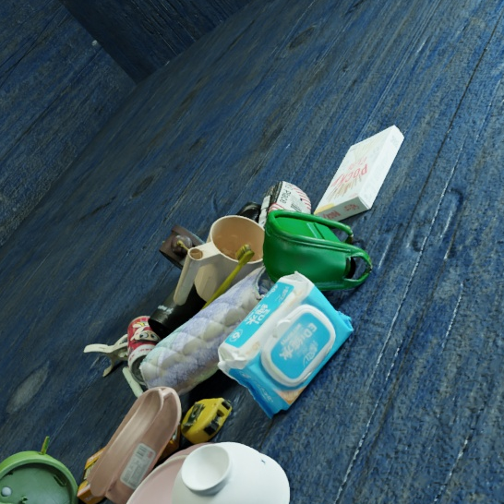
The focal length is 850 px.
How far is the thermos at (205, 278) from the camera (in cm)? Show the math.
Edges: (149, 318), (262, 233)
True size parallel to the image plane ≈ 21.0 cm
Size in pixels = sqrt((262 - 149)^2 + (318 - 233)^2) = 141 px
Distance = focal length * true size / size in pixels = 850 * 21.0 / 141 = 126.6 cm
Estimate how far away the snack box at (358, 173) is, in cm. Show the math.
Edges: (391, 126), (337, 221)
True size parallel to the image plane ≈ 15.2 cm
Size in pixels = sqrt((391 - 337)^2 + (221 - 126)^2) = 109 px
Distance = focal length * true size / size in pixels = 850 * 15.2 / 109 = 118.5 cm
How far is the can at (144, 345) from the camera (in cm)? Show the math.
Edges: (149, 316), (131, 374)
True size parallel to the image plane ≈ 8.9 cm
Size in pixels = sqrt((149 - 131)^2 + (374 - 316)^2) = 61 px
Distance = focal length * true size / size in pixels = 850 * 8.9 / 61 = 124.0 cm
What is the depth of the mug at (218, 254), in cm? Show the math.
Edges: (173, 293), (263, 237)
True size parallel to the image plane ≈ 14.4 cm
Size in pixels = sqrt((263 - 173)^2 + (293 - 237)^2) = 106 px
Distance = focal length * true size / size in pixels = 850 * 14.4 / 106 = 115.5 cm
